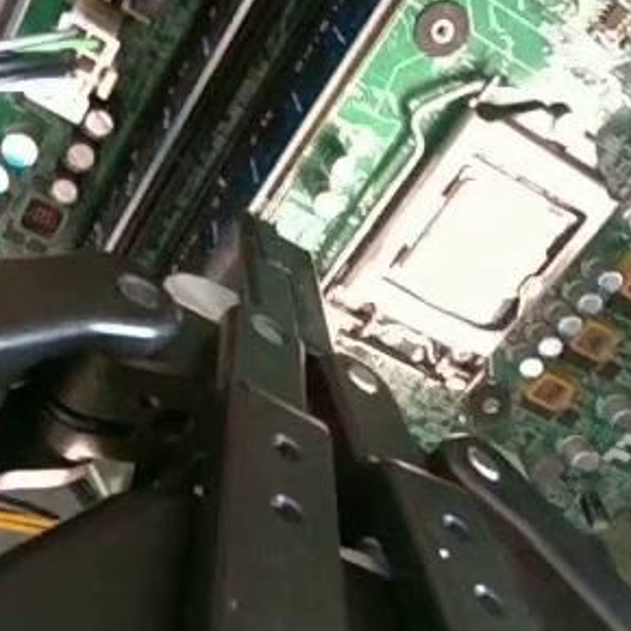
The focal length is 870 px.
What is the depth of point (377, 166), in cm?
20.2
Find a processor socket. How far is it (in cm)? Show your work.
Pixel: (462, 249)
Edge pixels: (397, 322), (553, 147)
Size in the image = √((553 - 397)² + (322 - 147)²) = 234 px
Actual size ≈ 5.5 cm
Depth = focal length × actual size / size in the image = 870 × 5.5 / 234 = 20.4 cm
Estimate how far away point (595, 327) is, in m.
0.220
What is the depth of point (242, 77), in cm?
18.2
